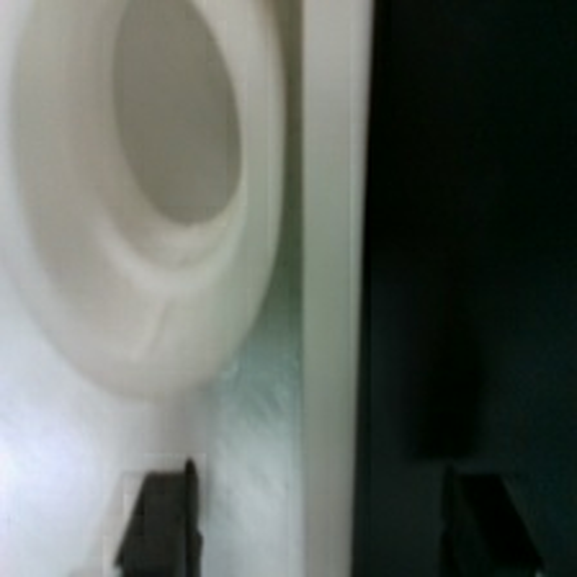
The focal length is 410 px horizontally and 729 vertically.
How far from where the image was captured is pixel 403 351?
97 mm

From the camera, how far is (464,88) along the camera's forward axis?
0.276 feet

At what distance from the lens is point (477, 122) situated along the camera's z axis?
0.281 feet

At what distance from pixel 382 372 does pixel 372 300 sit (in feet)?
0.037

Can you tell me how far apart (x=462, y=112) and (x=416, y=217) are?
15mm

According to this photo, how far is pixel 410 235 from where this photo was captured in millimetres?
91

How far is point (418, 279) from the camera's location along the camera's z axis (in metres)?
0.093

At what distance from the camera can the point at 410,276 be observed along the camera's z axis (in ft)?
0.305

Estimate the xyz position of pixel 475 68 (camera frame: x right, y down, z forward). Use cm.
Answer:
(3.7, -2.5, 8.3)

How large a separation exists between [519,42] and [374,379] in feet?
0.166

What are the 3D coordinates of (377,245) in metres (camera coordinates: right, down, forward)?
(0.019, -0.005, 0.092)

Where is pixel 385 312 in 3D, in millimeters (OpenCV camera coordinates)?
(22, 4, 95)

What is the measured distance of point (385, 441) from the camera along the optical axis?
0.336 feet

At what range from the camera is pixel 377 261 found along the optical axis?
92 mm

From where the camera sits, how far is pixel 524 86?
3.30 inches
